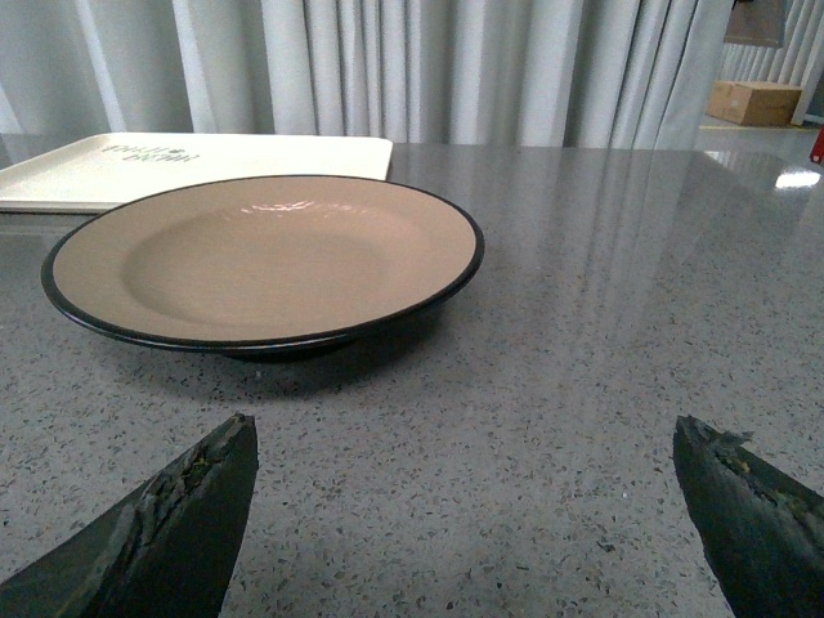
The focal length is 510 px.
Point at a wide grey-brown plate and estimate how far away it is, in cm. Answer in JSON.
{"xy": [272, 251], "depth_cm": 33.0}
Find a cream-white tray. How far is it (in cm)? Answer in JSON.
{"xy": [77, 180], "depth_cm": 53.3}
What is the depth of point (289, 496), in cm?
18.9
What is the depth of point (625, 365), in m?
0.265
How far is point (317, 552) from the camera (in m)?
0.169
